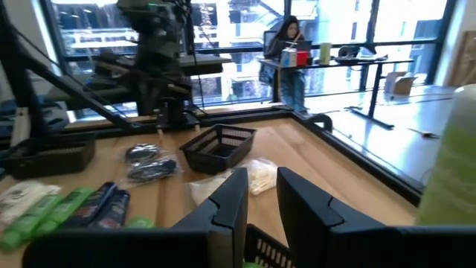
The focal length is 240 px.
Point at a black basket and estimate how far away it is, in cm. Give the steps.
Pixel: (219, 148)
Endpoints: (189, 166), (251, 129)
Size in pixels = sqrt((251 - 189)**2 + (166 - 129)**2) = 72 px
True size ~ 16.9 cm
Distance from the camera = focal length * true size / size in pixels = 240 * 16.9 / 72 = 56.3 cm
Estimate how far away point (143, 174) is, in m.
0.472
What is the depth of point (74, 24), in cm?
290.9
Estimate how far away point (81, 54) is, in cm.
303.6
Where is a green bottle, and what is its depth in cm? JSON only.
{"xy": [18, 231], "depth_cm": 32.9}
